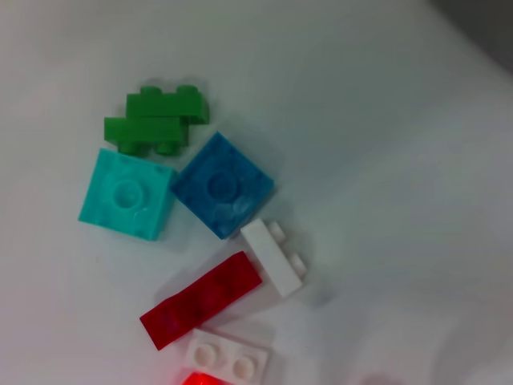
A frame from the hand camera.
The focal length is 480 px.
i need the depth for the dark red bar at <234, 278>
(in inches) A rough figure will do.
8 in, roughly.

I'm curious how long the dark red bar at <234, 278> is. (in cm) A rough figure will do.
5 cm or so.

